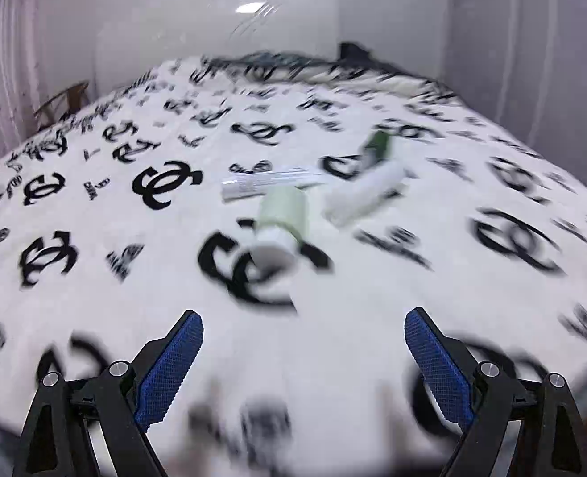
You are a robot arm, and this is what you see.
i need the depth for the surface at (307, 53)
A rough figure will do. Reply in plain English.
64 in or so.

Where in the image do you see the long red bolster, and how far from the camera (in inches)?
I can't tell, because I don't see any long red bolster.

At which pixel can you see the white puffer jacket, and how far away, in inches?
This photo doesn't show any white puffer jacket.

Tell me the distance between the surface at (295, 429) and the surface at (229, 42). A rough figure will do. Reply in plain English.
They're about 80 in apart.

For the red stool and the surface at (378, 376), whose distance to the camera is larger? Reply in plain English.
I don't see any red stool in this image.

